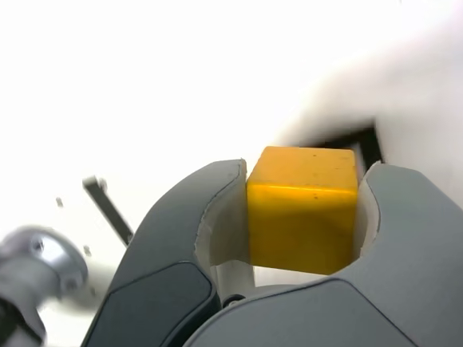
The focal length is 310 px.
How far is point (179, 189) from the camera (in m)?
0.100
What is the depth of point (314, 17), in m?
0.226
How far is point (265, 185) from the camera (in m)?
0.107
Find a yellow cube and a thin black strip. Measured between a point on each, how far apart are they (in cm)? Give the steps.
Yellow cube: at (300, 187), depth ≈ 10.4 cm
Thin black strip: at (91, 185), depth ≈ 32.4 cm
Gap in the image plane ≈ 18.0 cm
Depth gap = 32.4 - 10.4 = 22.0 cm
Straight-line distance = √(gap in the image plane² + depth gap²) = √(18.0² + 22.0²) = 28.4 cm
